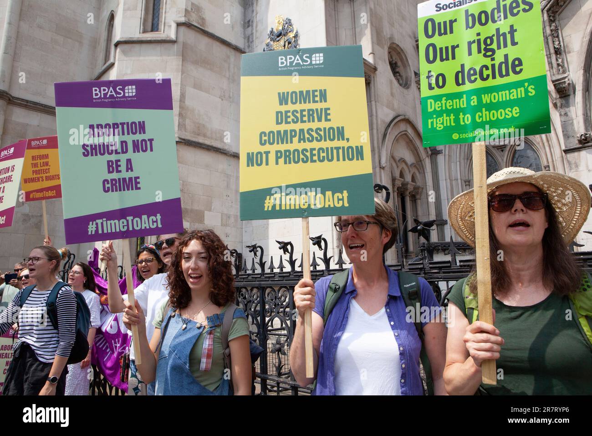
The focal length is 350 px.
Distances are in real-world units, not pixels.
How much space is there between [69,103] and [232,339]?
6.85ft

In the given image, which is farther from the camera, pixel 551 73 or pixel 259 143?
pixel 551 73

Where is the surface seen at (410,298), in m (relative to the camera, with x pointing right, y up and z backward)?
(0.64, -0.44, -1.94)

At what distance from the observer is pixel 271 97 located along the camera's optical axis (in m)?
2.31

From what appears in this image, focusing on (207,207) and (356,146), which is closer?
(356,146)

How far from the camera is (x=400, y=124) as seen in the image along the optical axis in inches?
500

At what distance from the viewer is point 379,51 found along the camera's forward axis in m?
12.1

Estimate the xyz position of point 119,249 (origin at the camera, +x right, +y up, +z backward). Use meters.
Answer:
(-5.08, -0.90, -10.12)

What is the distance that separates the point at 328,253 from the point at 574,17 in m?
8.85

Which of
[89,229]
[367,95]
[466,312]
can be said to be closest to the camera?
[466,312]

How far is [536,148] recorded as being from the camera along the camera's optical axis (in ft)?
40.9

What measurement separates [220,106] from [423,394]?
12.0 meters

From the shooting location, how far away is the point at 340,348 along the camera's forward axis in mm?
1869

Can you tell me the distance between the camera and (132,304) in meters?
2.25

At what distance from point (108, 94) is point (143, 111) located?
296 millimetres

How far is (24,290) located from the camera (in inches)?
132

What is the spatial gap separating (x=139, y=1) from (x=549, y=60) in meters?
12.8

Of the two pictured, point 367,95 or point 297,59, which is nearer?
point 297,59

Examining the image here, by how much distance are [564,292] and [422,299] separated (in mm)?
637

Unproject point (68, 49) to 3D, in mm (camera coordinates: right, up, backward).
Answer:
(-8642, 6393, -13367)

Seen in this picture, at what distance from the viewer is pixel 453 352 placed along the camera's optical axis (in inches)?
66.9

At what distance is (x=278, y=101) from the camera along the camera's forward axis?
231cm
